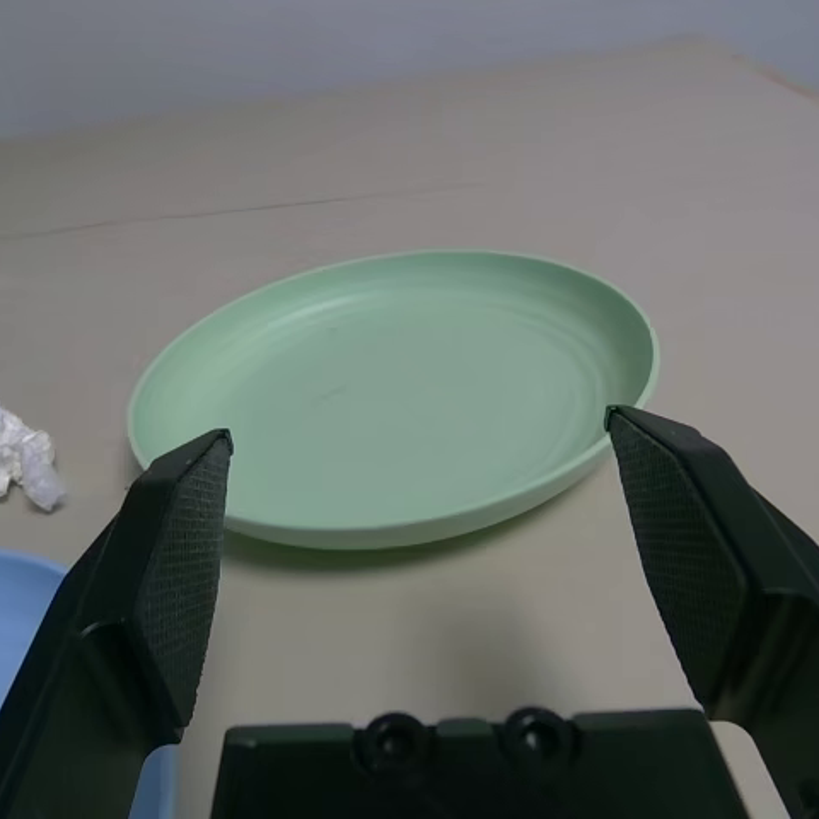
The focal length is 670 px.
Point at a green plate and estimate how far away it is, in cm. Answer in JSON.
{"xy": [408, 400], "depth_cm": 26.3}
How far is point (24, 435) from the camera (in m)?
0.266
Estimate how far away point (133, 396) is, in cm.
25.5
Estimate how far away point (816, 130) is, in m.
0.478
